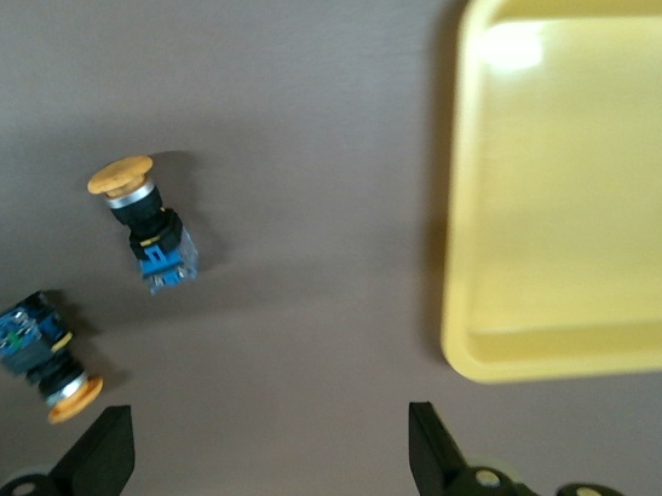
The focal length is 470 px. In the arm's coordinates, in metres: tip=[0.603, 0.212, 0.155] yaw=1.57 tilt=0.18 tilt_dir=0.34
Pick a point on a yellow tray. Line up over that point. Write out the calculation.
Yellow tray: pixel (566, 281)
Where the gripper would land: (269, 263)
Error right in the picture ≈ 0.218 m
Error up in the picture ≈ -0.022 m
Picture right, in the arm's axes = (cos(yaw), sin(yaw)) = (cos(1.57), sin(1.57)) = (0.001, 1.000)
Picture up, in the arm's axes = (-sin(yaw), cos(yaw)) = (-1.000, 0.001)
Move = error right * picture right + error up * picture up = 0.218 * (0.001, 1.000) + (-0.022) * (-1.000, 0.001) = (0.022, 0.218) m
Target = tip + move = (0.603, 0.212) + (0.022, 0.218) = (0.625, 0.430) m
Distance to move = sqrt(0.022^2 + 0.218^2) = 0.219 m
Lined up already (within 0.02 m)? 0.219 >= 0.02, so no
